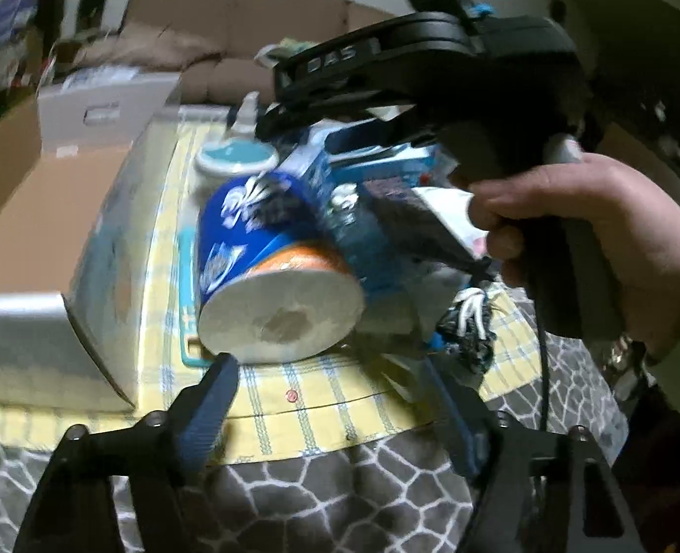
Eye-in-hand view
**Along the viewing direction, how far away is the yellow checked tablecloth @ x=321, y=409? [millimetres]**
187

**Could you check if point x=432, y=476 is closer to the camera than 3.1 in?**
No

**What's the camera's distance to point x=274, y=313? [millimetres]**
161

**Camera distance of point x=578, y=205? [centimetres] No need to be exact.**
7

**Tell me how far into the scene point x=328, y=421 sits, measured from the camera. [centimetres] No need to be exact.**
18

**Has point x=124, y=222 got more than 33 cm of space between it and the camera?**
No

